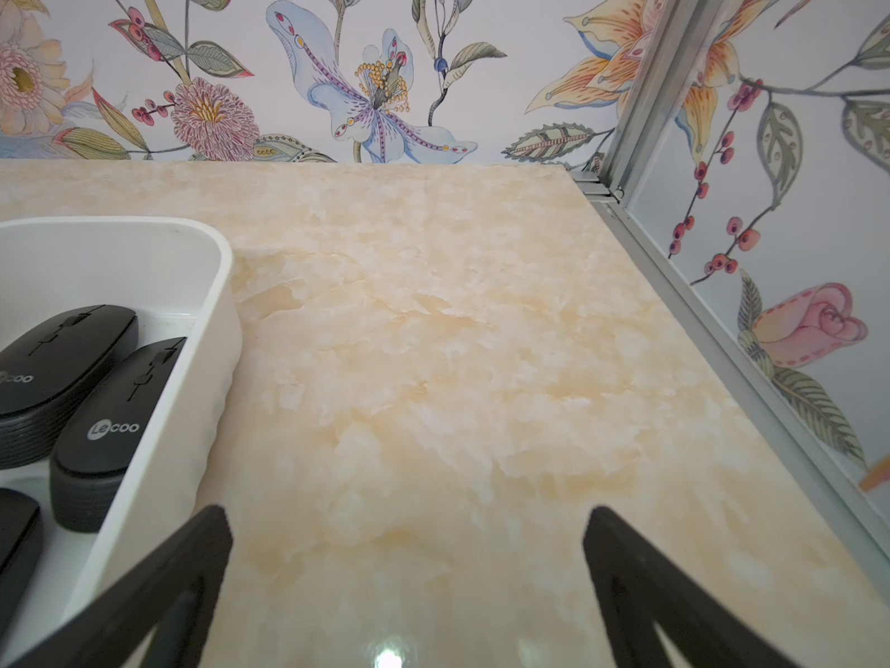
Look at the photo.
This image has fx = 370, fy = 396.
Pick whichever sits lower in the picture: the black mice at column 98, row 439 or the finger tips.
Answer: the finger tips
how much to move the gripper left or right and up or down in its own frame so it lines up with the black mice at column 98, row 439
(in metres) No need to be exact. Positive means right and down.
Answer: [-0.13, 0.03]
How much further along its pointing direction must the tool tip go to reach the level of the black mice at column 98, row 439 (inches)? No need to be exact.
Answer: 2
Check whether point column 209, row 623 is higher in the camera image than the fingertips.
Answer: no
